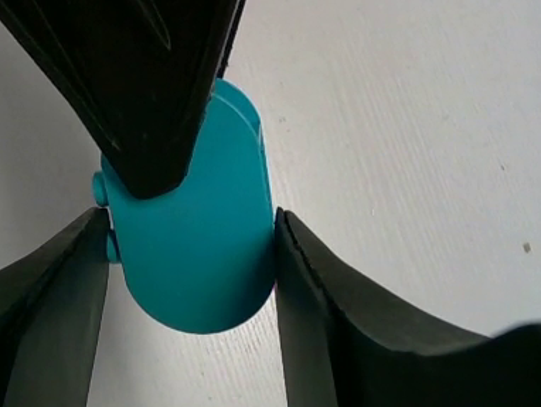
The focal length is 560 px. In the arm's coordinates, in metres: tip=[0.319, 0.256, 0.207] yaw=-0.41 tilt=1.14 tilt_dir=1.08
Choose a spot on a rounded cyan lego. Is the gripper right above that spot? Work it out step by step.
Rounded cyan lego: at (193, 231)
Where the gripper would land: (192, 223)
Offset right in the image ≈ -0.002 m
Offset up in the image ≈ -0.004 m
Image right, in the arm's axes = (cos(yaw), sin(yaw)) = (cos(-0.41), sin(-0.41)) = (0.917, -0.399)
Image up, in the arm's axes = (-sin(yaw), cos(yaw)) = (0.399, 0.917)
Move = offset right × image right + offset up × image up = -0.002 × (0.917, -0.399) + (-0.004) × (0.399, 0.917) = (-0.003, -0.003) m
New position = tip + move = (0.319, 0.256) + (-0.003, -0.003) = (0.316, 0.253) m
Distance to move = √((-0.003)² + (-0.003)²) = 0.004 m
Lined up (within 0.02 m)? 0.004 < 0.02, so yes
